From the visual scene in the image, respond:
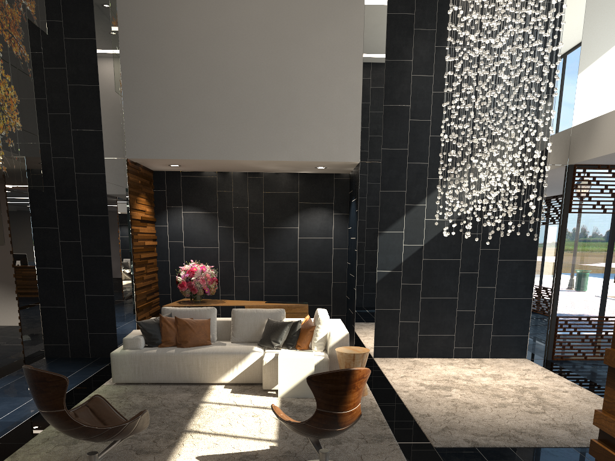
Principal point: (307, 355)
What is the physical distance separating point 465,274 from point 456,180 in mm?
1831

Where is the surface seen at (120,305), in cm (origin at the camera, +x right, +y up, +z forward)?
(-272, 71, 752)

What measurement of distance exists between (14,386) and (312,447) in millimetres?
3963

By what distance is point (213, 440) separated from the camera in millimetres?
4541

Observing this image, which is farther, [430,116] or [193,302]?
[193,302]

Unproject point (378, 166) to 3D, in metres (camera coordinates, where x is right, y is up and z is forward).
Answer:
(0.99, 2.62, 7.21)

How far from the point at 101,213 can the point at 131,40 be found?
2262 millimetres

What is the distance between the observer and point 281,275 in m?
8.78

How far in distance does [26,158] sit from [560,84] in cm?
676

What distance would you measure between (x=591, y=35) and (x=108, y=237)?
7.11 metres

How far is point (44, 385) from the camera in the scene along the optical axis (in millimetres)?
3326

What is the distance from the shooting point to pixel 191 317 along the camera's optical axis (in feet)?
21.9

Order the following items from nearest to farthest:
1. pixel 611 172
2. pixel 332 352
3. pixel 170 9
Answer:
pixel 332 352 < pixel 170 9 < pixel 611 172

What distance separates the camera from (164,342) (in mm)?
6382

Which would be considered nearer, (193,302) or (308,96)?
(308,96)

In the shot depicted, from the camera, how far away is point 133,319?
24.9 feet

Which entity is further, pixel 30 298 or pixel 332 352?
pixel 30 298

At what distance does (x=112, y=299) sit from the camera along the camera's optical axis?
7.50 meters

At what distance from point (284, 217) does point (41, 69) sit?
12.8 ft

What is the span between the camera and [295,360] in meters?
5.71

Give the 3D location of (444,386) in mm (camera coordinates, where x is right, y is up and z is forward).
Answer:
(1661, -389, 6296)

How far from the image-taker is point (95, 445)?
442cm

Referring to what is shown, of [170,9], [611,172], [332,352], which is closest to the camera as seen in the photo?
[332,352]
